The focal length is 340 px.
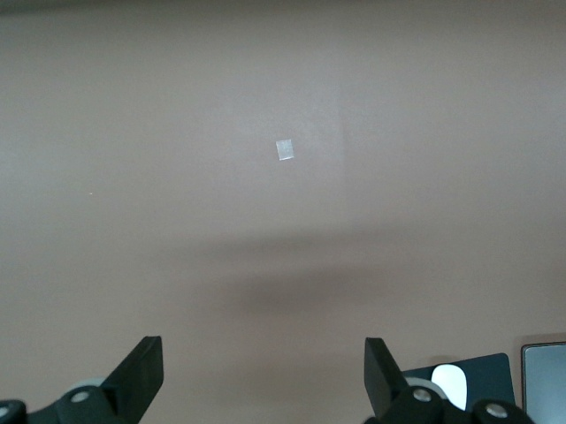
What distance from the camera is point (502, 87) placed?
52.3 cm

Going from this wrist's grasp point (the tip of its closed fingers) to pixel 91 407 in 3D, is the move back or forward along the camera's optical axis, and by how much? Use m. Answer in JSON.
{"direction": "back", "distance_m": 0.064}

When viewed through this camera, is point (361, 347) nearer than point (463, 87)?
No

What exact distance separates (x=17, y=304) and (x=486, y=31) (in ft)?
2.910

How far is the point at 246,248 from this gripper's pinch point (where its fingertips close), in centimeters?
40.6

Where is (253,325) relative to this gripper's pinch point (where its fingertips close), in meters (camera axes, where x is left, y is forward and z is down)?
(0.045, 0.419, 0.125)

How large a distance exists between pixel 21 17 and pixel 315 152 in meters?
0.500

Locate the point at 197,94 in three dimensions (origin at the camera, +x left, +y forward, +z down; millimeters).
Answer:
(138, 537, -192)

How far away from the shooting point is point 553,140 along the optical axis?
531 millimetres

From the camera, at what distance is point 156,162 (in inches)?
21.74

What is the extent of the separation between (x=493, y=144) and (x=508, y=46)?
5.77 inches

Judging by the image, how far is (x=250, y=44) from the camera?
20.65 inches

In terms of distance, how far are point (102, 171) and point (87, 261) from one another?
0.154 metres

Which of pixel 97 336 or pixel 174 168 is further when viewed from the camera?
pixel 97 336

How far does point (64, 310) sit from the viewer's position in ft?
1.934

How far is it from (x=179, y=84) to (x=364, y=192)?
33.8cm

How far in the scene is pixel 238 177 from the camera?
21.73 inches

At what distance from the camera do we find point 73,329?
0.594m

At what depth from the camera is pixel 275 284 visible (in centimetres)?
57.3

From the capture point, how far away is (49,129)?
55.0 cm

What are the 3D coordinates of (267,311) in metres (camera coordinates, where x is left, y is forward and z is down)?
(0.031, 0.580, 0.162)

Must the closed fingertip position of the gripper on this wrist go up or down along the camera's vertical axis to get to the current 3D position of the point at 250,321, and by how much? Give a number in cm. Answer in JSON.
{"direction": "down", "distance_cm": 11.7}

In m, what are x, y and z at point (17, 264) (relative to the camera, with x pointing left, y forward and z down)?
(0.460, 0.581, 0.083)

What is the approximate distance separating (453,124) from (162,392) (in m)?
0.667

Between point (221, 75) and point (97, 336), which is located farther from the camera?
point (97, 336)
